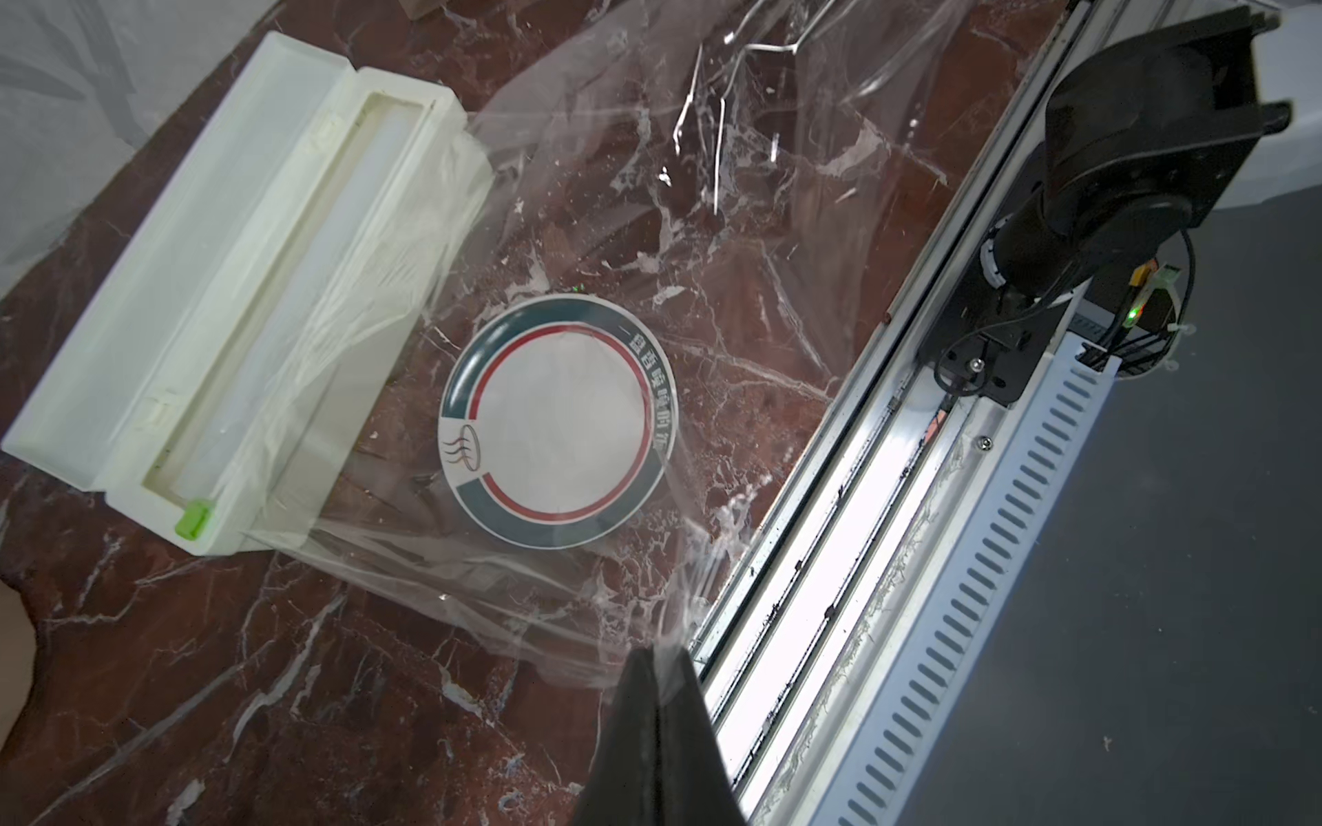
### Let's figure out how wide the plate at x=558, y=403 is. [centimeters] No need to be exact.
About 18 centimeters across.

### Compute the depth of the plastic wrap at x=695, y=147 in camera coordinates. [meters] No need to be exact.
Around 0.41 meters.

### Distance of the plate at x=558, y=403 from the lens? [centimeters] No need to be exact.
Looks like 36 centimeters.

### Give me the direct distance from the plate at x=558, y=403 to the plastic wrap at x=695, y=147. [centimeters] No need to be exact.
Just about 24 centimeters.

